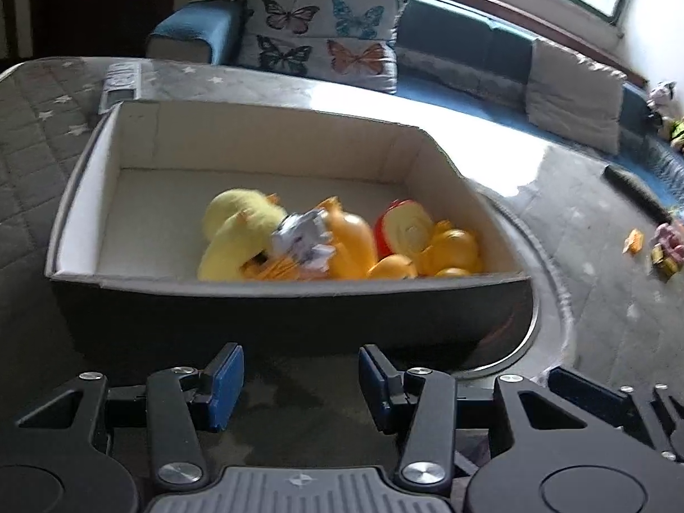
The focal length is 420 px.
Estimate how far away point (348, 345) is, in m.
0.251
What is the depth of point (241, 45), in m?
1.432
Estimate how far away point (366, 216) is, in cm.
35.8
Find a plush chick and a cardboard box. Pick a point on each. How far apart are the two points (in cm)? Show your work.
Plush chick: at (229, 203), depth: about 26.3 cm
Cardboard box: at (126, 244), depth: about 28.1 cm
Difference across the image: about 8.4 cm
Depth difference = 28.1 - 26.3 = 1.8 cm
Straight-line distance = sqrt(difference across the image^2 + depth difference^2) = sqrt(8.4^2 + 1.8^2) = 8.6 cm
